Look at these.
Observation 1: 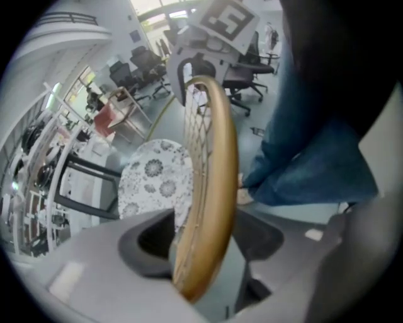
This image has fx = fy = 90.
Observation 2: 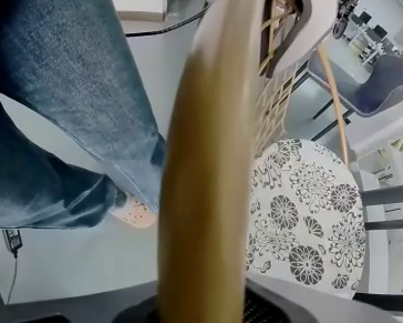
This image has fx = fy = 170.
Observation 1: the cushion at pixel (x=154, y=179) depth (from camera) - 0.378 metres
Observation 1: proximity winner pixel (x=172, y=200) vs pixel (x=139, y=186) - Pixel (x=172, y=200)
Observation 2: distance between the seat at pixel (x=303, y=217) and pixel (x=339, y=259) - 0.150 metres
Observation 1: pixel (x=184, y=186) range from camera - 0.312 metres
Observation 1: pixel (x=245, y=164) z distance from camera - 0.935 metres
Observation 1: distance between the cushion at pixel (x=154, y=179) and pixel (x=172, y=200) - 0.129 metres
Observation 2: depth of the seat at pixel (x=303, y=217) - 0.317 metres
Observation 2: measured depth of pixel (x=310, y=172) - 0.349 metres
